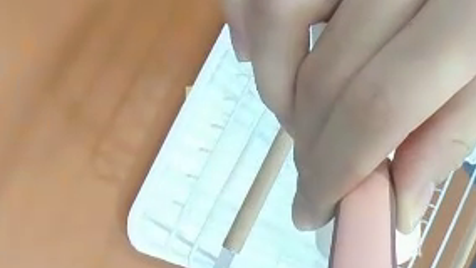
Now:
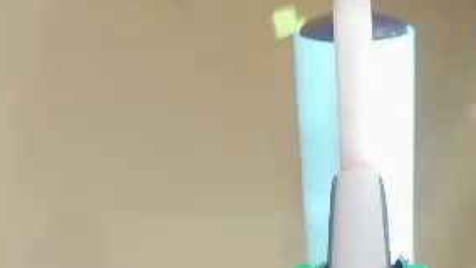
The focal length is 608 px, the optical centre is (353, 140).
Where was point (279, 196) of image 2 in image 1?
[144, 262]
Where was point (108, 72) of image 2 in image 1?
[28, 91]
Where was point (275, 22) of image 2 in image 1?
[183, 97]
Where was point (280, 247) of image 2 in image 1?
out of view
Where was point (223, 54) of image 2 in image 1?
[131, 111]
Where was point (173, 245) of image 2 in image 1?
out of view
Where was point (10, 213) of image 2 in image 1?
out of view
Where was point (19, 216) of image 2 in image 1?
out of view
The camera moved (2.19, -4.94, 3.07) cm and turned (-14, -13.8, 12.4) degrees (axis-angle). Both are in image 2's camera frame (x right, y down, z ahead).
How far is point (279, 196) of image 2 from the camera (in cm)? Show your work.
Same point in image 1: (144, 262)
Lens distortion: too large to triangulate
Depth by eye ≈ 54.4 cm
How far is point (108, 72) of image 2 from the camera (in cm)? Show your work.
Same point in image 1: (28, 91)
Lens distortion: too large to triangulate
Depth by eye ≈ 40.6 cm
